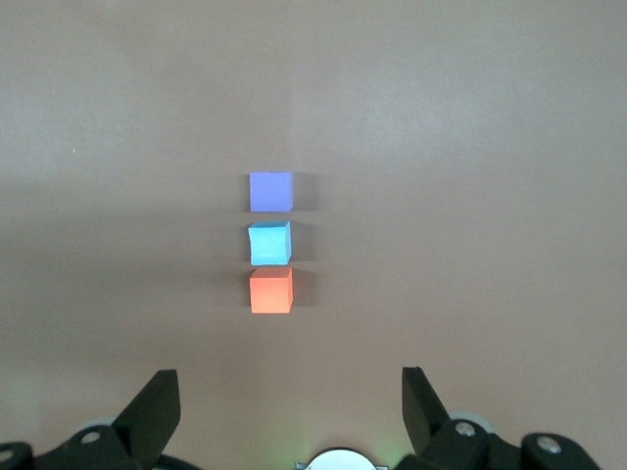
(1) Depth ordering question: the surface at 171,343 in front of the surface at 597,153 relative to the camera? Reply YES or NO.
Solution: NO
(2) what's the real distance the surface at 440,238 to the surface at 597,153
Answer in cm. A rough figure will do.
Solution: 27
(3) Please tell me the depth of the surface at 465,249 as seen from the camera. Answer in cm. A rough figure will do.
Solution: 64
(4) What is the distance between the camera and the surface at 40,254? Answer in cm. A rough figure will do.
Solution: 68
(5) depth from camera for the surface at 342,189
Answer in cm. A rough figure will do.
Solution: 63
